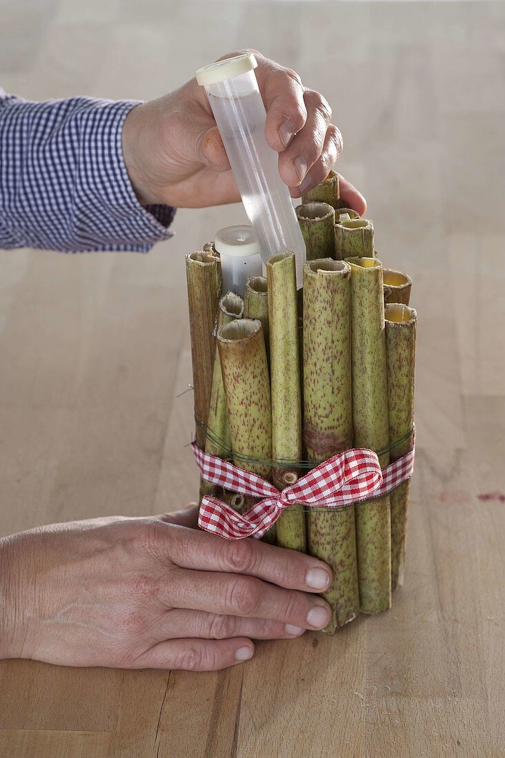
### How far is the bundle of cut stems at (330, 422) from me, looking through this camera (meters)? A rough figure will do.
~0.71 metres

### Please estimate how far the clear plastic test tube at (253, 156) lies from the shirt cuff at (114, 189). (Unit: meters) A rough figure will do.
~0.22 metres

